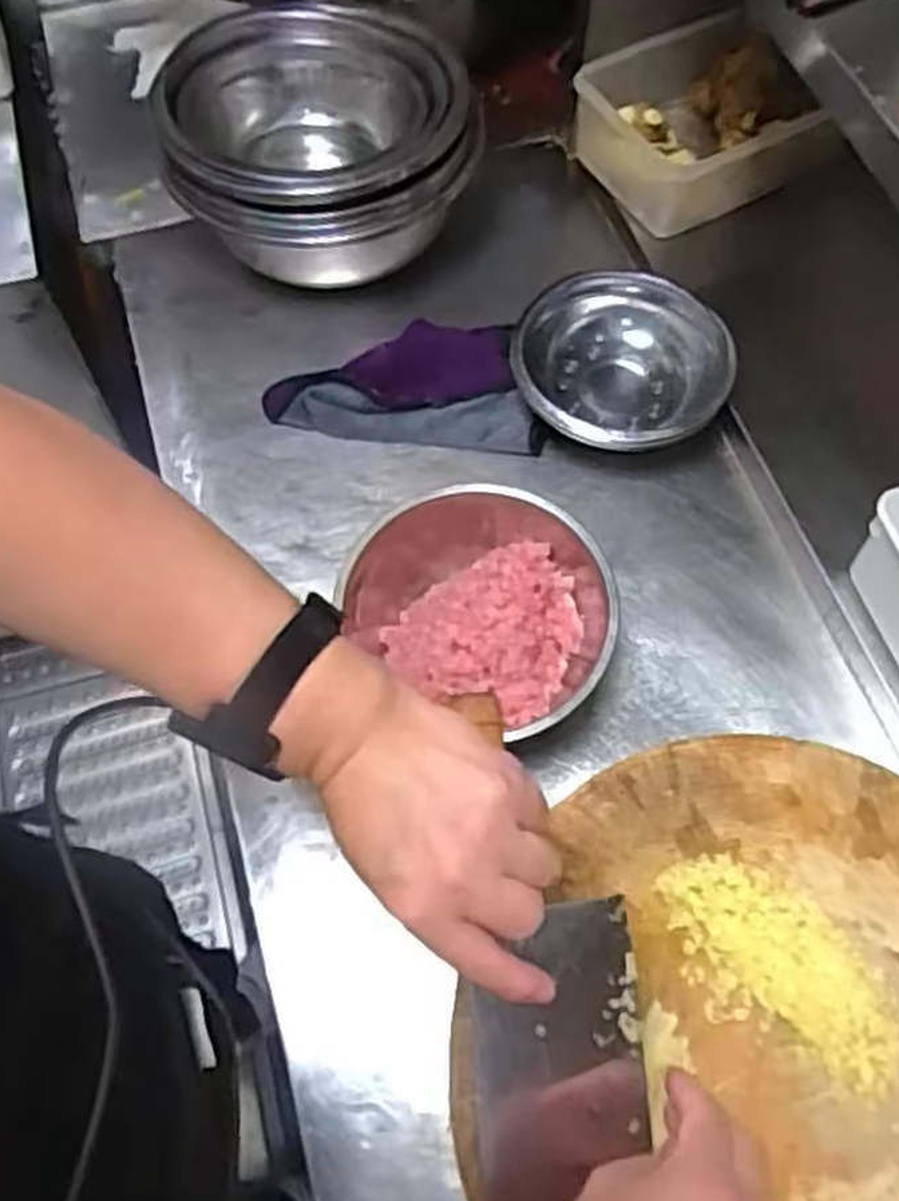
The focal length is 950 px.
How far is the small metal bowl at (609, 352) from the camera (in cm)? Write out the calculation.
Edges: (509, 359), (737, 359)
Physical size ≈ 19.0 cm
Size in pixels = 737 - 509 = 228 px
Distance = focal length · physical size / size in pixels = 950 · 19.0 / 228 = 79.2 cm
